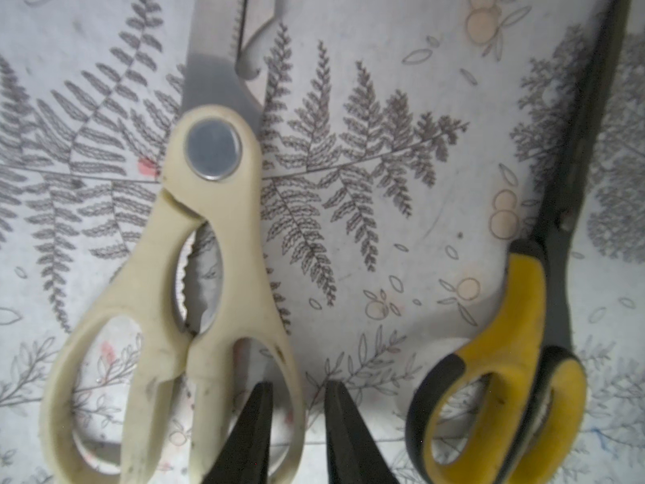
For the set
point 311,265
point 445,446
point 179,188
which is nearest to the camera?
point 179,188

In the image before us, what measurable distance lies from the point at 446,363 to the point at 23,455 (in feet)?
0.49

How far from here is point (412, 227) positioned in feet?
0.32

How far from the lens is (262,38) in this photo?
8.0cm

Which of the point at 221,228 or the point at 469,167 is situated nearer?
the point at 221,228

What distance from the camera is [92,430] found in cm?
8.8

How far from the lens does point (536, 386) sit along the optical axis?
10.0 centimetres

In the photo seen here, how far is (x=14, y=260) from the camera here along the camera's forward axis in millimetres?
76

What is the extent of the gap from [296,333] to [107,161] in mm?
79

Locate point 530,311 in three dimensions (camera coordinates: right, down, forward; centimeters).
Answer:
(6.8, 2.1, 9.6)

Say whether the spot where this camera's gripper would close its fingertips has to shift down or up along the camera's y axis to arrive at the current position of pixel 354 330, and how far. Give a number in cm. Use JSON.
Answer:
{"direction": "up", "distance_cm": 2.1}

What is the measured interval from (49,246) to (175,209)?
45 mm

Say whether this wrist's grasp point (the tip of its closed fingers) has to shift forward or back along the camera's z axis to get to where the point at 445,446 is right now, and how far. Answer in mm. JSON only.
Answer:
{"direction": "forward", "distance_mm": 18}

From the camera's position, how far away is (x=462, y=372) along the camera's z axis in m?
0.09

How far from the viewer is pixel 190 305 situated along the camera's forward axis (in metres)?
0.09

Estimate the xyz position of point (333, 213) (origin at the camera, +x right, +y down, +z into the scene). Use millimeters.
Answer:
(3, -9, 91)

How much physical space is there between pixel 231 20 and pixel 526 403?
0.486 ft

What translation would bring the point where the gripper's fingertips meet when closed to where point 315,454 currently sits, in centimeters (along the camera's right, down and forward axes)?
(0.5, 2.5, 0.9)

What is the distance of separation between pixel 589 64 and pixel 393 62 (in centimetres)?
6.6

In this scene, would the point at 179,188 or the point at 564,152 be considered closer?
the point at 179,188

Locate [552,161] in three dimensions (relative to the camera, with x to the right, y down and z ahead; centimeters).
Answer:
(7.8, -2.6, 10.1)

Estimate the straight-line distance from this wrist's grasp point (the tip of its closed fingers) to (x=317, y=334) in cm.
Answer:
2.1

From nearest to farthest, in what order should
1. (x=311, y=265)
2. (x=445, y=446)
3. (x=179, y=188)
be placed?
(x=179, y=188) → (x=311, y=265) → (x=445, y=446)

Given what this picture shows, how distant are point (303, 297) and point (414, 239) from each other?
0.04 m

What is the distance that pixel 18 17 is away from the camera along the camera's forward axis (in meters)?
0.07

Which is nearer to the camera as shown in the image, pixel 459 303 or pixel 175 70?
pixel 175 70

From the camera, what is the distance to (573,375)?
0.340ft
